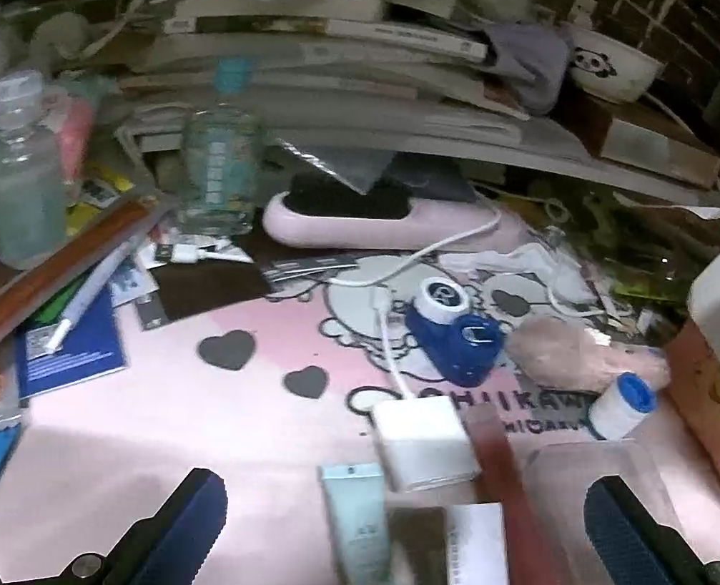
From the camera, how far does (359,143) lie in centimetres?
28.6

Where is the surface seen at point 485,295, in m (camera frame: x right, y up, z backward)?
(0.086, -0.001, -0.296)

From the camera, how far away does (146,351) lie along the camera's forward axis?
0.20m

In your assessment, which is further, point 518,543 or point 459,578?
point 518,543

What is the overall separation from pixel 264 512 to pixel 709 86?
987 mm

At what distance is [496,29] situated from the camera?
32.5cm

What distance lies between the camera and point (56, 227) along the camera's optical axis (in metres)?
0.20

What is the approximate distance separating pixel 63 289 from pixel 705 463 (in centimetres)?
41.6

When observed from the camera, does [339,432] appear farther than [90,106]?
No

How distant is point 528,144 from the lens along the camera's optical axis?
1.018 feet

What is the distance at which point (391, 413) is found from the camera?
192mm

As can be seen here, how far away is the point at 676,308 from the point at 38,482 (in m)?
0.48

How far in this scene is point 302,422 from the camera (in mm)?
188

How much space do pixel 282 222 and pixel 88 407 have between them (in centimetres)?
15.4

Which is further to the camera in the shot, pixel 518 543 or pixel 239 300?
pixel 239 300

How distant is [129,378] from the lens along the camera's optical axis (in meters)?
0.18

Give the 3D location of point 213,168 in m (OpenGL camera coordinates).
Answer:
(-0.090, 0.078, -0.255)
